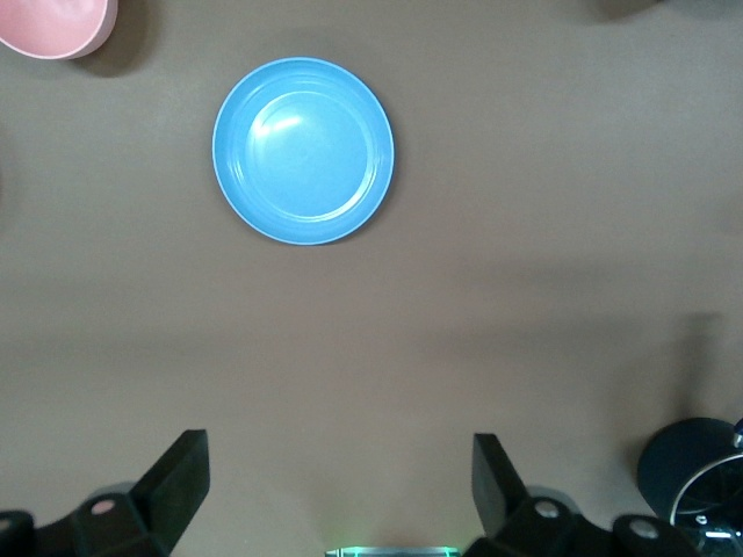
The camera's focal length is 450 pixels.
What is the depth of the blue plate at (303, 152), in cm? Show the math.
True size ≈ 20.1 cm
Edge pixels: (303, 57), (303, 245)
Size in pixels = 245 − 57 = 188 px
Distance from the camera = focal length × true size / size in pixels = 450 × 20.1 / 188 = 48.1 cm
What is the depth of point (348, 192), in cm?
51.1
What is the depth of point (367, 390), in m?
0.580
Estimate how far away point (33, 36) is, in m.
0.461
